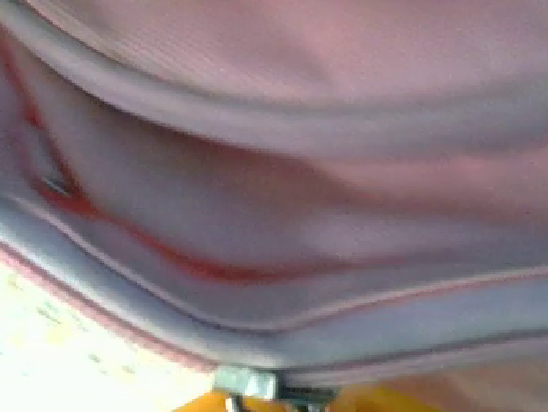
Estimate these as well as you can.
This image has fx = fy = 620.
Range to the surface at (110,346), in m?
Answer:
Seen from the camera, the surface at (110,346) lies at a depth of 0.170 m.
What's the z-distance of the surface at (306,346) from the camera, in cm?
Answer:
Measured from the camera, the surface at (306,346) is 7.8 cm away.
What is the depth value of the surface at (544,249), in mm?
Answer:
The surface at (544,249) has a depth from the camera of 83 mm.
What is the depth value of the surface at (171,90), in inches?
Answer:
In this image, the depth of the surface at (171,90) is roughly 3.3 in.
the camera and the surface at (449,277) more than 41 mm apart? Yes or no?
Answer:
yes
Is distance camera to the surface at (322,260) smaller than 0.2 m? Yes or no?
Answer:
yes
